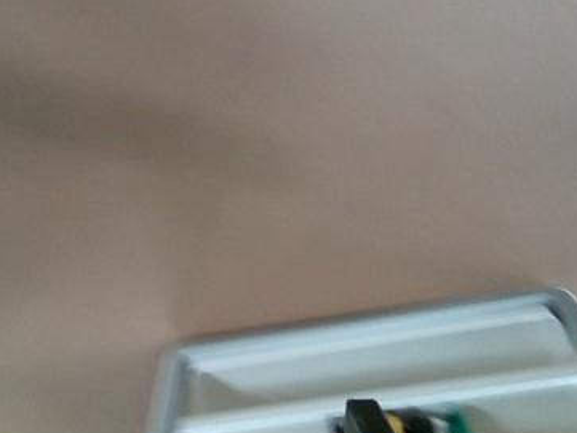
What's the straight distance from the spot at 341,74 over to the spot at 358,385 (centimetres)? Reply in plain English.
The estimated distance from the spot at 358,385 to the spot at 341,74 is 20.6 cm.
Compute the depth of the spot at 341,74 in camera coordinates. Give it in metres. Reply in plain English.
In this image, the depth of the spot at 341,74 is roughly 0.372 m.
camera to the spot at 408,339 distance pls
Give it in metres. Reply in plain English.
The spot at 408,339 sits 0.435 m from the camera.
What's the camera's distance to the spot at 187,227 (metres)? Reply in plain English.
From where the picture was taken, the spot at 187,227 is about 0.420 m away.
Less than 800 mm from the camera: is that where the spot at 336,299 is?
Yes
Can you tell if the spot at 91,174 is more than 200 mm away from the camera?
Yes
